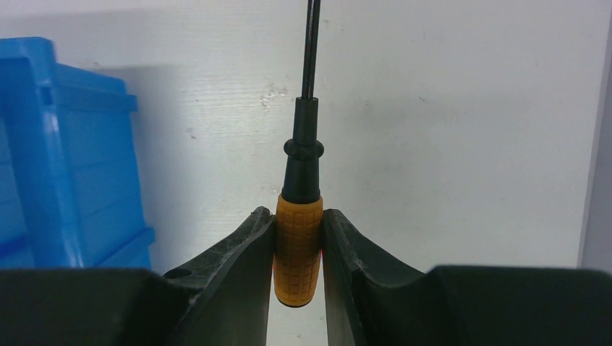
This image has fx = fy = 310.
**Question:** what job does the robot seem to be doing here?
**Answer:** picking up or moving a hand tool

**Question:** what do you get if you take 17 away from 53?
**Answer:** 53 minus 17 is 36.

**Question:** How far does the camera sit from the screwdriver at pixel (298, 238)? I need it in cm.
**Answer:** 13

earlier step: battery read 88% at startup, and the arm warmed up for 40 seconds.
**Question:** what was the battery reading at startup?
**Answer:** 88%

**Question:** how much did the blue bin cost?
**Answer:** i can't tell the price of the blue bin from a photo.

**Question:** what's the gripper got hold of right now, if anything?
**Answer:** an orange-handled tool, like a screwdriver

